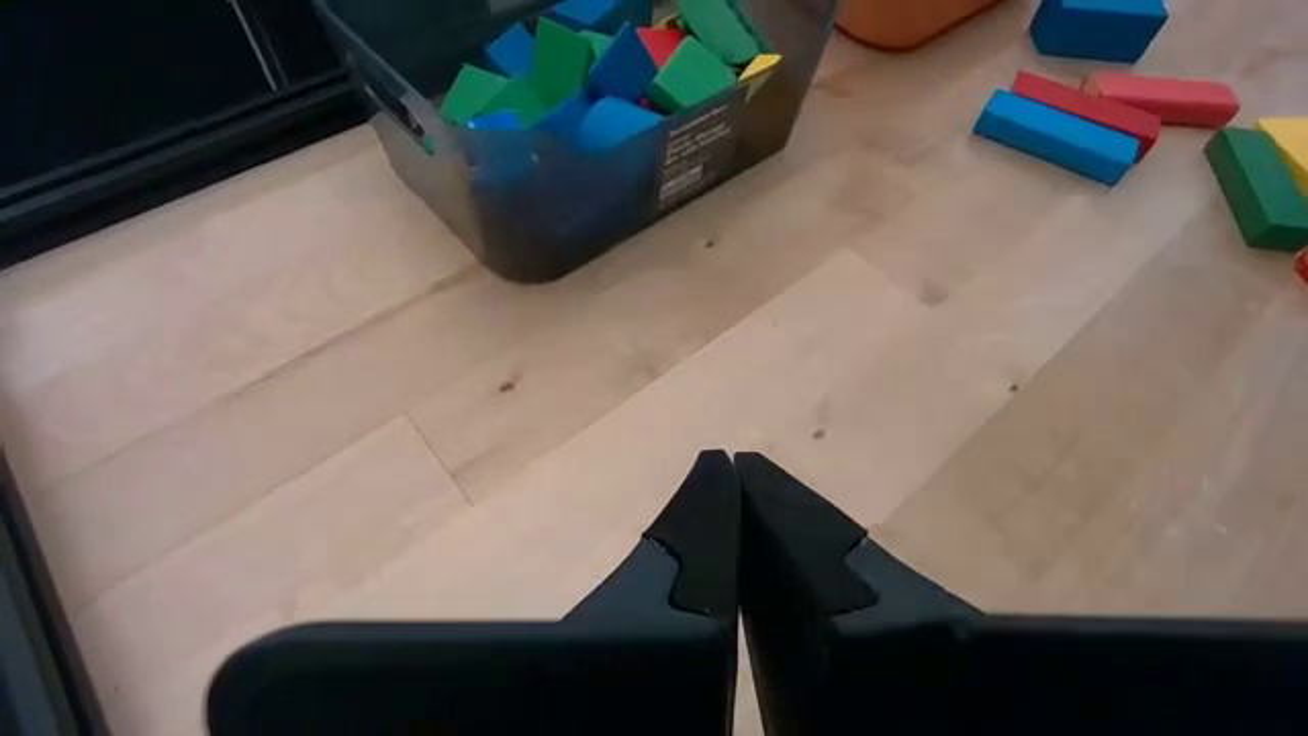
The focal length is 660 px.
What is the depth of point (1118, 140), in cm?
33.0
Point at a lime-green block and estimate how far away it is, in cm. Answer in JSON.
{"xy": [479, 84], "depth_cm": 30.2}
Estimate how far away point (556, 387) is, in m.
0.253
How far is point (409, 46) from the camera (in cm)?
31.2
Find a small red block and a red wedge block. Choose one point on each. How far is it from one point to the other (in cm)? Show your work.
Small red block: pixel (661, 39), depth ≈ 32.8 cm
Red wedge block: pixel (1100, 111), depth ≈ 34.5 cm
Difference across the image ≈ 23.3 cm
Depth difference = 34.5 - 32.8 = 1.7 cm
Distance = √(difference across the image² + depth difference²) = √(23.3² + 1.7²) = 23.4 cm
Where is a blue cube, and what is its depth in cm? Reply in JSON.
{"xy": [1084, 29], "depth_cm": 38.6}
